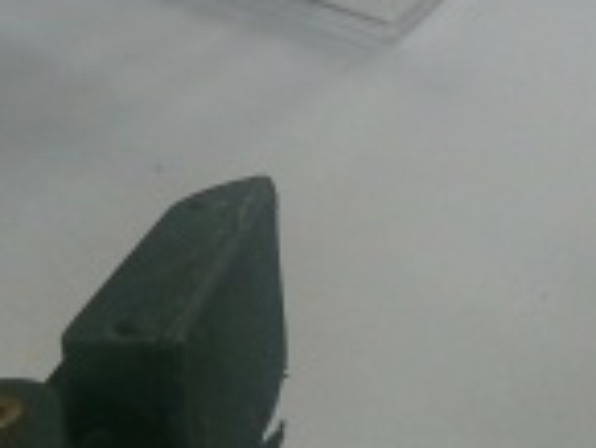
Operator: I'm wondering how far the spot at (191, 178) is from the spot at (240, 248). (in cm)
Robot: 18.8
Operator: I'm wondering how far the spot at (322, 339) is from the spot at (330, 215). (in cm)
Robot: 4.3
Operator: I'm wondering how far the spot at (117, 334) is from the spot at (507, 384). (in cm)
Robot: 14.5
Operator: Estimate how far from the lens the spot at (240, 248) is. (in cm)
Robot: 9.2
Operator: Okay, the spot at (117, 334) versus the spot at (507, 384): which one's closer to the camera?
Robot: spot at (117, 334)
